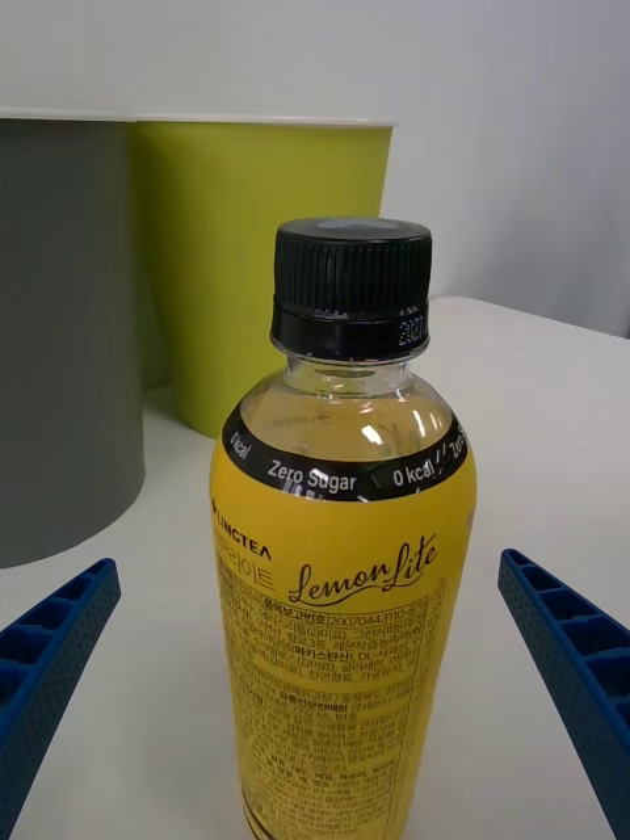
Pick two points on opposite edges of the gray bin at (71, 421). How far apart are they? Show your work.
Real size ≈ 23.4 cm
Edge pixels: (72, 121), (72, 546)
Apparent size = 546 - 121 = 425 px
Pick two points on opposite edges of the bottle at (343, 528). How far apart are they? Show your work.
Real size ≈ 5.7 cm
Edge pixels: (213, 528), (469, 528)
Apparent size = 469 - 213 = 256 px
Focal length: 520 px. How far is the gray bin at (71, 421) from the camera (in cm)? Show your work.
Distance from the camera = focal length * real size / apparent size = 520 * 23.4 / 425 = 28.6 cm
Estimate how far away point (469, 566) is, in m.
0.311
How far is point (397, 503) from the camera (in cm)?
9.8
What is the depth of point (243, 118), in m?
0.288
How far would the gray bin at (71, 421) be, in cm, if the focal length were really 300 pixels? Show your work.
Distance from the camera = focal length * real size / apparent size = 300 * 23.4 / 425 = 16.5 cm
